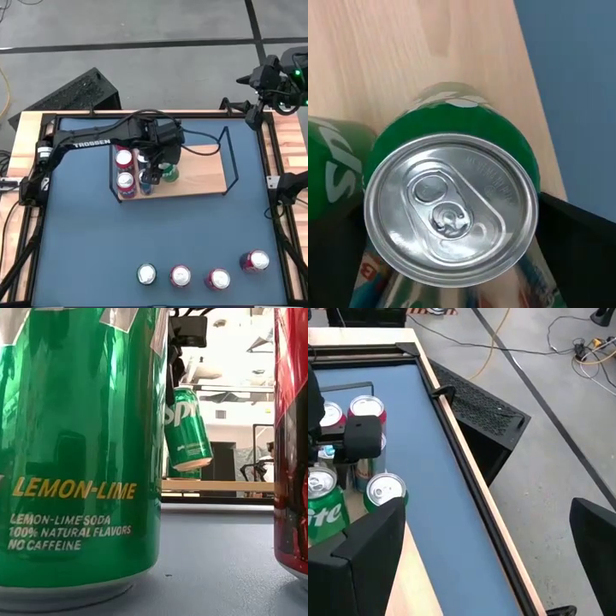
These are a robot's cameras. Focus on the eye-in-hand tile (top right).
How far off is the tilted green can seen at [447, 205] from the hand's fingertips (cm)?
1.9 cm
